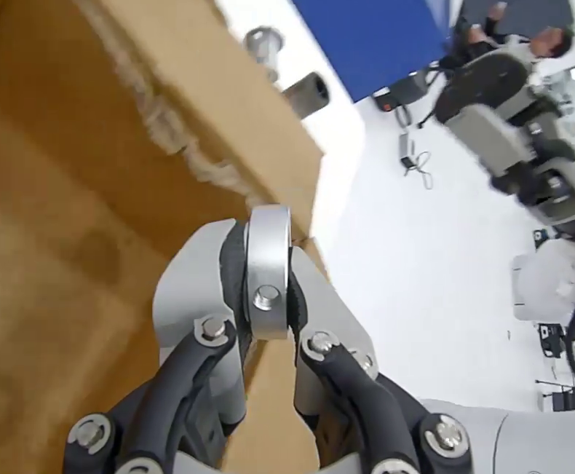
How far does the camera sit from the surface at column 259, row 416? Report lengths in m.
Maybe 0.181m.
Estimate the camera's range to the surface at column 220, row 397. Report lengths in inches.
I'd estimate 3.6in.
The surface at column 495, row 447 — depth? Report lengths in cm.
Close to 39.6cm.
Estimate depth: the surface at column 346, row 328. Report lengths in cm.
9.5cm from the camera.
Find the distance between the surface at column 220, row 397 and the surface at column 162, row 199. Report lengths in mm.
Around 202mm, point to point.
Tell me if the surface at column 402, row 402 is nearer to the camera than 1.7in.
no
